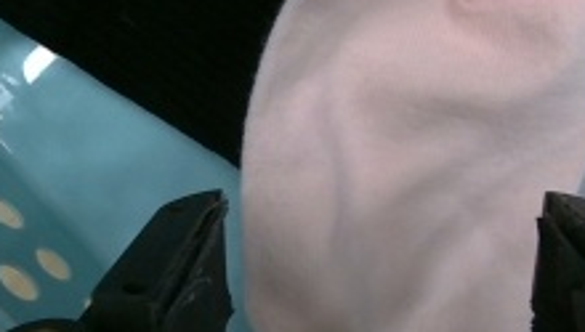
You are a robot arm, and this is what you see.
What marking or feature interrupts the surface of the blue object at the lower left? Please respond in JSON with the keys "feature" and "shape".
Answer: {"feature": "holes", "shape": "oval"}
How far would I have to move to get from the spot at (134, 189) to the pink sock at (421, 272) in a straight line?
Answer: 7.4 cm.
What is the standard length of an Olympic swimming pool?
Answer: An Olympic swimming pool is 50 metres long.
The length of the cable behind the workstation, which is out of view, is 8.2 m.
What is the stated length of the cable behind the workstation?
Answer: 8.2 m
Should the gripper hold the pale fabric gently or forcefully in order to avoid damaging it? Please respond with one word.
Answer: Gently
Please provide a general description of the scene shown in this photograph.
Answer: A pale, pinkish-white piece of soft fabric fills much of the view, positioned between the two dark jaws of a gripper. To the left is a glossy blue object with oval holes, and the area behind them is very dark.
